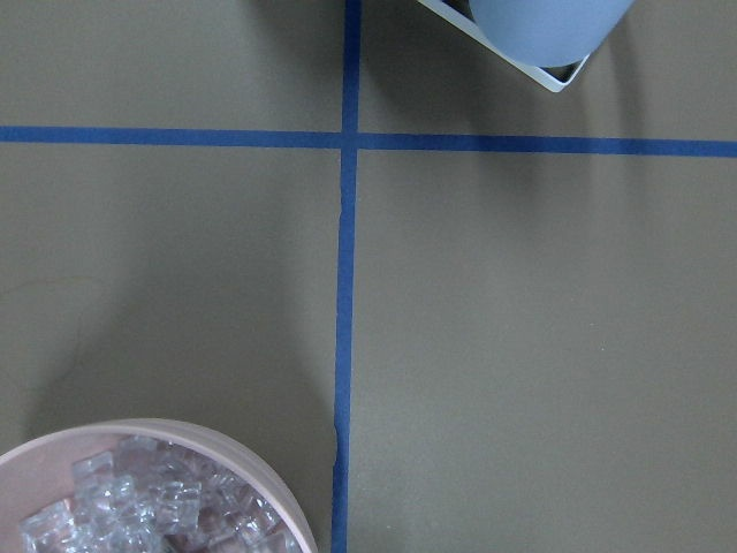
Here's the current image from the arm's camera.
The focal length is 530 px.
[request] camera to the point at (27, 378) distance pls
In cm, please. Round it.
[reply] Approximately 34 cm
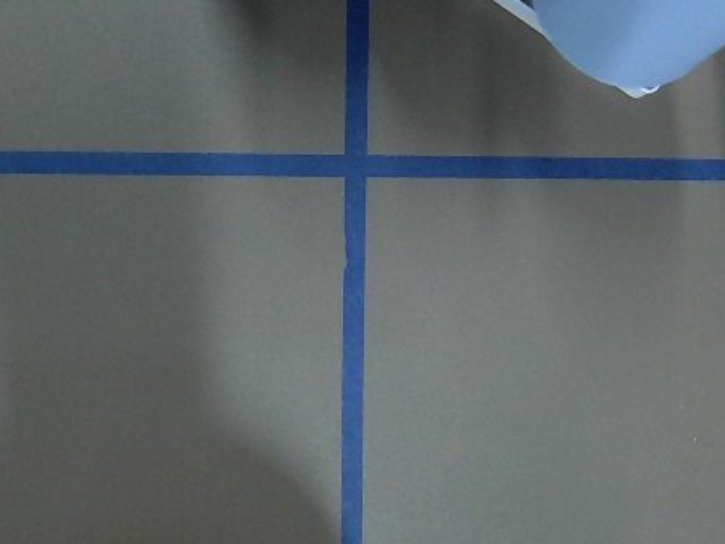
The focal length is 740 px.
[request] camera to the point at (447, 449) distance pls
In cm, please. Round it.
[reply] Approximately 35 cm
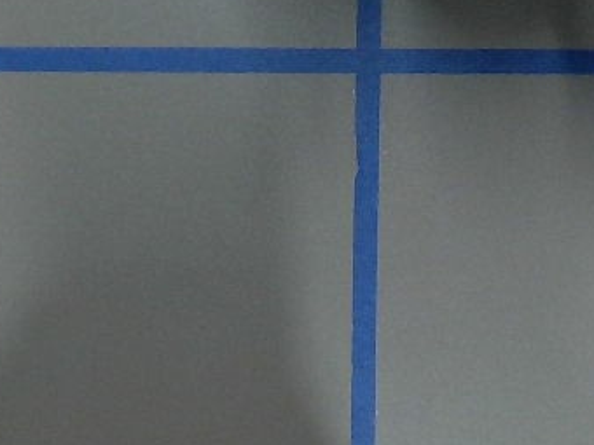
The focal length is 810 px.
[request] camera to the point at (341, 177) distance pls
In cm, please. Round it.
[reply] Approximately 34 cm
